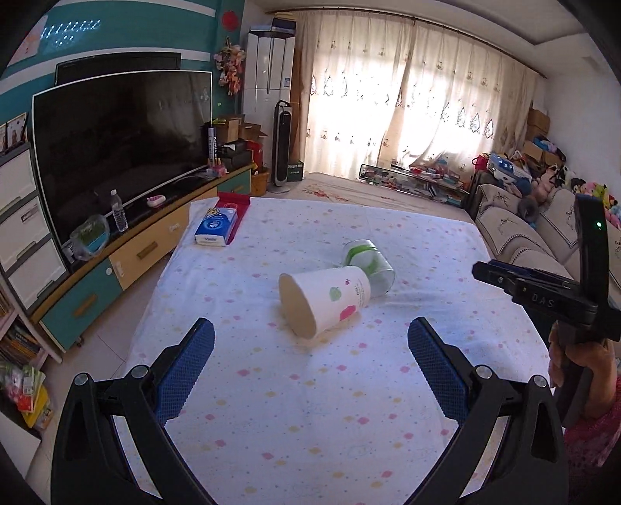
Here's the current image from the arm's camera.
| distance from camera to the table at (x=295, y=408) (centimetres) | 18.4 |
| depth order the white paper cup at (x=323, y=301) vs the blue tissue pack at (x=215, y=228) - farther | blue tissue pack |
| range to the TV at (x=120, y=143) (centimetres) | 98.2 |
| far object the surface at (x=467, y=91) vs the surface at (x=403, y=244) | surface at (x=467, y=91) |
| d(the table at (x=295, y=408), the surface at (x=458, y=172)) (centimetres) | 304.3 |
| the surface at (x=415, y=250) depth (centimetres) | 41.3 |
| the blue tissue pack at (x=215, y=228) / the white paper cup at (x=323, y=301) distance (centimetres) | 22.9 |
